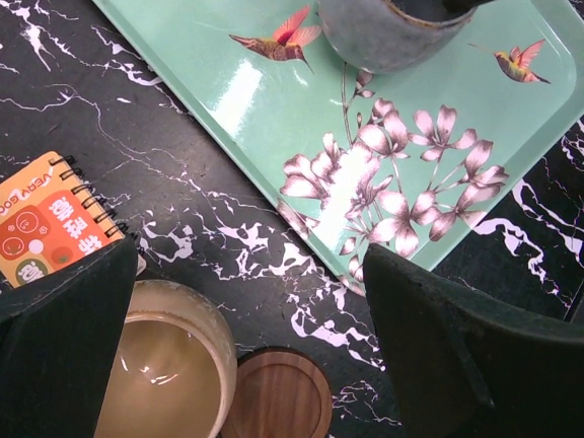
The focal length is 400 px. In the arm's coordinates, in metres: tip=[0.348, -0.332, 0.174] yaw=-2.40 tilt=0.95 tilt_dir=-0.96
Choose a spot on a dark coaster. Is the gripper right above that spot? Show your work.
Dark coaster: pixel (280, 400)
Spot straight below the gripper: (215, 238)
Error right in the image: about 0.050 m
Error up in the image: about -0.122 m
Image right, in the arm's axes = (cos(yaw), sin(yaw)) = (cos(-2.40), sin(-2.40)) = (-0.737, -0.675)
Image up, in the arm's axes = (-sin(yaw), cos(yaw)) = (0.675, -0.737)
Move = error right * image right + error up * image up = 0.050 * (-0.737, -0.675) + (-0.122) * (0.675, -0.737) = (-0.119, 0.056) m
Target = tip + move = (0.348, -0.332) + (-0.119, 0.056) = (0.229, -0.276) m
Length of the move = sqrt((-0.119)^2 + 0.056^2) = 0.132 m
Lined up (within 0.02 m)? 0.132 >= 0.02, so no
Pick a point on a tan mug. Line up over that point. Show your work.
Tan mug: pixel (163, 365)
Spot straight below the gripper: (215, 238)
Error right in the image: about -0.036 m
Error up in the image: about -0.090 m
Image right, in the arm's axes = (cos(yaw), sin(yaw)) = (cos(-2.40), sin(-2.40)) = (-0.737, -0.675)
Image up, in the arm's axes = (-sin(yaw), cos(yaw)) = (0.675, -0.737)
Move = error right * image right + error up * image up = -0.036 * (-0.737, -0.675) + (-0.090) * (0.675, -0.737) = (-0.034, 0.091) m
Target = tip + move = (0.348, -0.332) + (-0.034, 0.091) = (0.314, -0.241) m
Length of the move = sqrt((-0.034)^2 + 0.091^2) = 0.097 m
Lined up before the move (within 0.02 m)? 0.097 >= 0.02, so no
